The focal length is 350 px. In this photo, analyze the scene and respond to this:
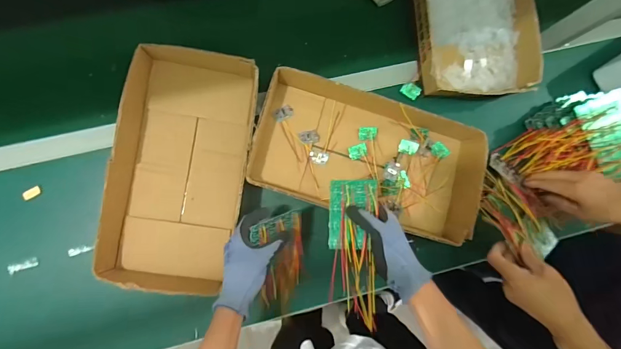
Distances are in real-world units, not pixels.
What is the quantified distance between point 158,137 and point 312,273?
403mm

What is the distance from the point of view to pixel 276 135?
0.680 meters

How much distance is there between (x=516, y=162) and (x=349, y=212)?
43.3 centimetres

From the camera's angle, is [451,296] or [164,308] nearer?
[164,308]

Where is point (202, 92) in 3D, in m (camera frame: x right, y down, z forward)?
(-0.228, -0.173, 0.730)

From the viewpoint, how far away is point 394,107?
2.090 ft

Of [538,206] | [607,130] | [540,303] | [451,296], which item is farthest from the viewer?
[451,296]

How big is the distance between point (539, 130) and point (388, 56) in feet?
1.113

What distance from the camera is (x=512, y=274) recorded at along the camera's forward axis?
528mm

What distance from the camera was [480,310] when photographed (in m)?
0.876

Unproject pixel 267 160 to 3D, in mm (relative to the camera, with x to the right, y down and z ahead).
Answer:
(-84, -28, 675)

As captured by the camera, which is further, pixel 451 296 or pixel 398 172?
pixel 451 296

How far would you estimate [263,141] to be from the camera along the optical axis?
0.680 meters

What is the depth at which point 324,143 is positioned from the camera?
689mm

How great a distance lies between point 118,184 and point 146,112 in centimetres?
14.4

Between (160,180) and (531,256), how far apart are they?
680mm

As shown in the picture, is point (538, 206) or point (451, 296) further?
point (451, 296)

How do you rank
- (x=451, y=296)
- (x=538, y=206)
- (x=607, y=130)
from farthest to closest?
(x=451, y=296)
(x=538, y=206)
(x=607, y=130)

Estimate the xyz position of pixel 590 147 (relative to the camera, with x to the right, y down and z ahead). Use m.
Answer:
(0.523, -0.050, 0.645)

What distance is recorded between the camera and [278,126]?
2.231 ft

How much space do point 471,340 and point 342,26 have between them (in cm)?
61.1

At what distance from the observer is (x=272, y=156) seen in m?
0.677

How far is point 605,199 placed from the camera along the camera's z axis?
57.1 centimetres
